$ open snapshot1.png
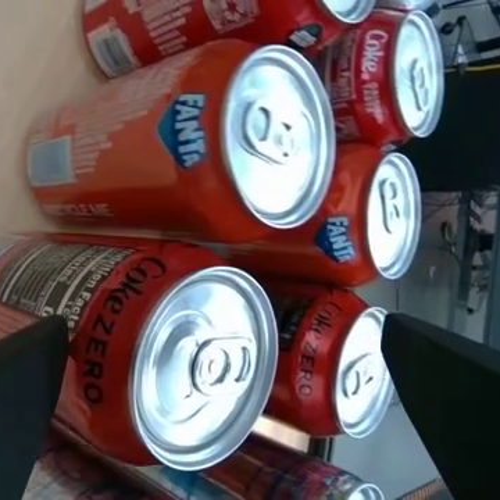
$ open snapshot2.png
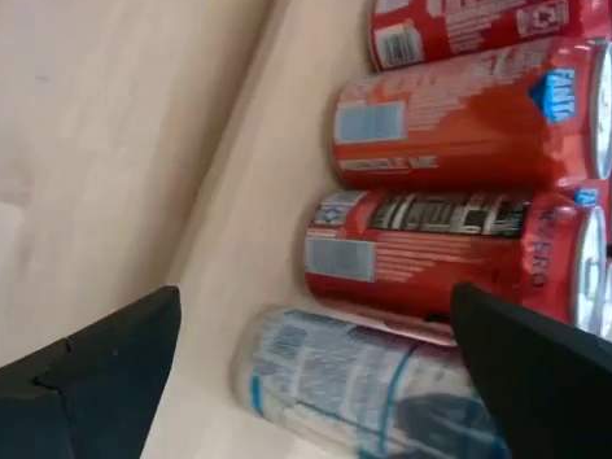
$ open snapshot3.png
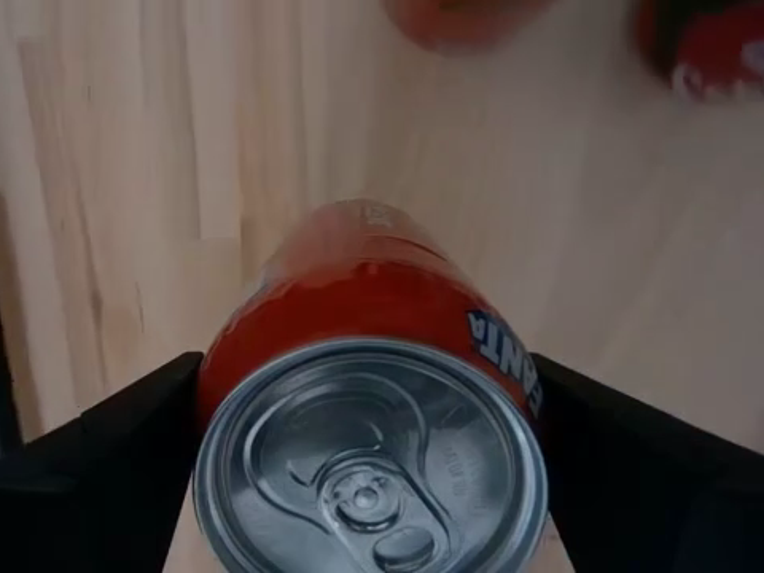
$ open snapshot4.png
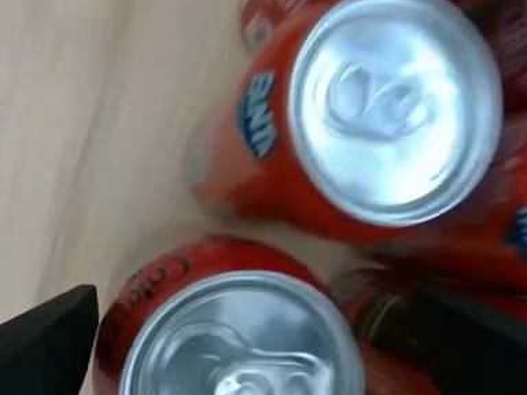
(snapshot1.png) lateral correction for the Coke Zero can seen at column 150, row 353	0.8 inches to the left
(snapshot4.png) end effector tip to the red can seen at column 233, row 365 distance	0.9 inches
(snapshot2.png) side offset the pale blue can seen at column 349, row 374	0.6 inches to the right
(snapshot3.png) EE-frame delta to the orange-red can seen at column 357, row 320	0.1 inches to the left, 1.0 inches up, 1.0 inches back
